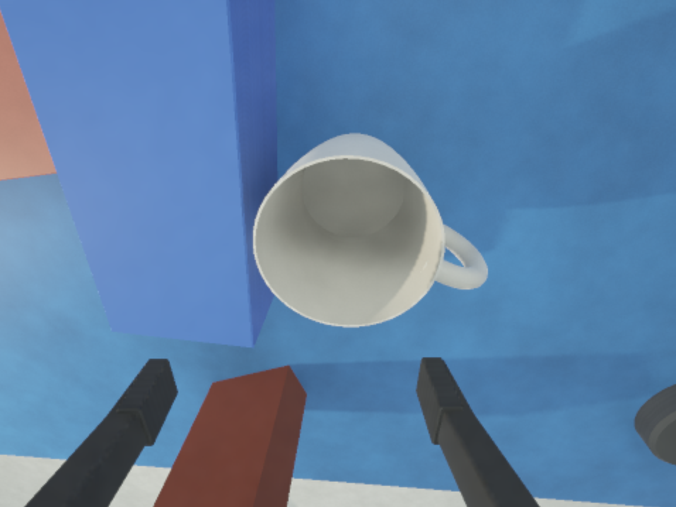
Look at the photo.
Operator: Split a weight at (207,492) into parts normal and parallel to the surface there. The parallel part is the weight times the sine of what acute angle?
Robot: 90 deg
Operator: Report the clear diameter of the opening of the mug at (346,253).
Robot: 2.8 inches
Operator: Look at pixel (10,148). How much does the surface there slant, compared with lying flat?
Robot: 0 deg
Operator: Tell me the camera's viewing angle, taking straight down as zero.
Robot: 28 deg
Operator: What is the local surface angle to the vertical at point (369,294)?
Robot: 3 deg
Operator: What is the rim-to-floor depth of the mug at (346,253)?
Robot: 3.1 inches
